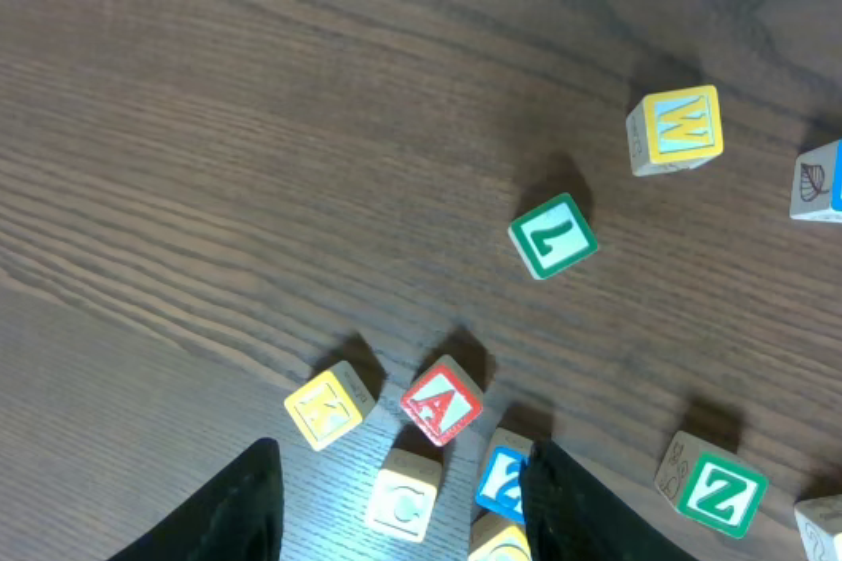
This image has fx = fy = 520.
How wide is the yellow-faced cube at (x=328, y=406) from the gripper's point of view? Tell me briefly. That'd be about 3.7 centimetres.
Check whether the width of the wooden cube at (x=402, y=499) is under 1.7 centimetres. no
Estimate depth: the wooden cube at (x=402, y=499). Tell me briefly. Somewhere near 24.5 centimetres.
